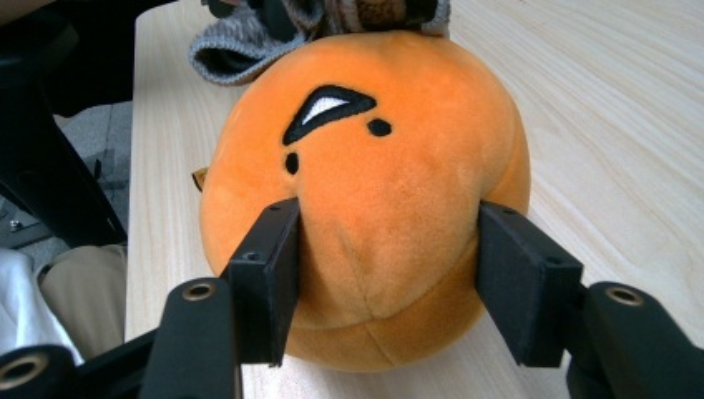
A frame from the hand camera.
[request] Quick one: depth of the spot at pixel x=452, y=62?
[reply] 10.6 centimetres
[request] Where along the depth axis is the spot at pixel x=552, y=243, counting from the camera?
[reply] 7.5 centimetres
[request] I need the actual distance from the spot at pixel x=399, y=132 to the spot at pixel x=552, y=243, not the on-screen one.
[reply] 4.3 centimetres
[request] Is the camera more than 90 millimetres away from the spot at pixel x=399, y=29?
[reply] Yes
